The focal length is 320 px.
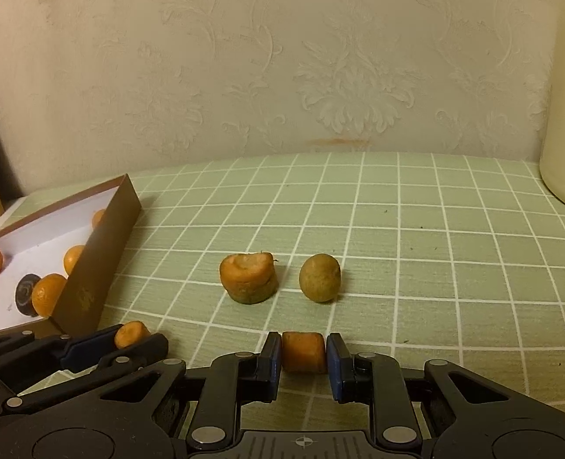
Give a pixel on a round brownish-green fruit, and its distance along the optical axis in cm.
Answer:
(320,282), 18.6 cm

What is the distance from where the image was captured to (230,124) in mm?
412

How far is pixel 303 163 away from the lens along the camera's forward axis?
1.162 feet

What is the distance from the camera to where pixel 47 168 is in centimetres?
55.8

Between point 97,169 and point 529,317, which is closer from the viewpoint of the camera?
point 529,317

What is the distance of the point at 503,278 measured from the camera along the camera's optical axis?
0.584ft

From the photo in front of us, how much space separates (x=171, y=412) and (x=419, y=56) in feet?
1.209

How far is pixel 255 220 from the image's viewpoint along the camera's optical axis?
286 millimetres

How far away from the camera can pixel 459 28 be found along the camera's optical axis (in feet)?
0.855

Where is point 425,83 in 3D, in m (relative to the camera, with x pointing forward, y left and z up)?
(0.311, -0.153, 0.166)

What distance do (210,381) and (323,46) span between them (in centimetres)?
35.0

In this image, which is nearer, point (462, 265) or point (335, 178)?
point (462, 265)

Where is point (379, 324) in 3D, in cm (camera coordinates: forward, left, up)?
(17.5, -5.5, -5.4)

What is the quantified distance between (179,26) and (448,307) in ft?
1.373

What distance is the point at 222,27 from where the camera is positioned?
0.334 metres

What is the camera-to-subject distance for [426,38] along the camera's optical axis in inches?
11.05

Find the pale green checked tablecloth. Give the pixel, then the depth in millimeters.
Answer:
[436, 266], 200 millimeters

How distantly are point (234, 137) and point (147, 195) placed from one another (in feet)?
0.444

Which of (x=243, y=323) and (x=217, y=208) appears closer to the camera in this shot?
(x=243, y=323)
